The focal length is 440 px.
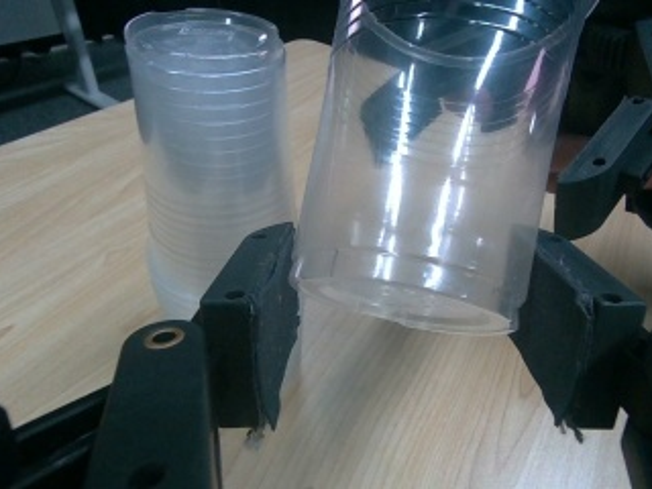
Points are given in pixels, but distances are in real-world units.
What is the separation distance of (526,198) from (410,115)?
0.027m

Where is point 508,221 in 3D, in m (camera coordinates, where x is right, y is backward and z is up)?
(0.034, -0.080, 0.004)

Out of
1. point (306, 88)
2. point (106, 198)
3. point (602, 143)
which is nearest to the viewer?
point (602, 143)

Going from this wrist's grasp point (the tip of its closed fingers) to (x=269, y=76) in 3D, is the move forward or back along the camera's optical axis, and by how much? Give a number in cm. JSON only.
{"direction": "forward", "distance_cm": 3.6}

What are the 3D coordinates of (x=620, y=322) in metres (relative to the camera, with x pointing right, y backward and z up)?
(0.048, -0.068, -0.013)

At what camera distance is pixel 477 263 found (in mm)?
78

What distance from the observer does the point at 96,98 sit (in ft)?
5.548

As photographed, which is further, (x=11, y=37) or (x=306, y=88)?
(x=11, y=37)

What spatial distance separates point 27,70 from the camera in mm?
1883

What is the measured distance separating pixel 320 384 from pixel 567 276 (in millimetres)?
203

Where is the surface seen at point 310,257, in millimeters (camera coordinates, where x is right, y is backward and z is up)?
(-3, -87, -3)

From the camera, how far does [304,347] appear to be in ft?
0.914

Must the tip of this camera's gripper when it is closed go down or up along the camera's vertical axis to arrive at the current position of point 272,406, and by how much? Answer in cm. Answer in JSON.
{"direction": "down", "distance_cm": 2.2}

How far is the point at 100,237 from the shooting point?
341 millimetres

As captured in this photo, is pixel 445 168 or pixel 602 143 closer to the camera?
pixel 445 168

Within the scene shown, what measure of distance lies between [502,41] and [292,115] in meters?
0.453

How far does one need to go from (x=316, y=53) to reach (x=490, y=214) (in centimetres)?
65.1

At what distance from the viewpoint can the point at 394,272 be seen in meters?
0.077

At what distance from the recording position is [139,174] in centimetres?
40.4

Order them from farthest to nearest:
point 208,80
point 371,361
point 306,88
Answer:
point 306,88 > point 371,361 > point 208,80

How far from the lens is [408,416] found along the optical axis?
0.247 metres

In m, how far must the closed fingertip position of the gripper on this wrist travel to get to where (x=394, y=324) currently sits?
0.190

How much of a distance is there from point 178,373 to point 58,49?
2.397 m

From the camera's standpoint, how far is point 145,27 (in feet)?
0.474

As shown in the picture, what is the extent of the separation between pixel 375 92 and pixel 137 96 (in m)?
0.099

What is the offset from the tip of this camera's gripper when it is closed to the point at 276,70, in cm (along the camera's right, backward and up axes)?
(-3.5, -3.8, 6.6)
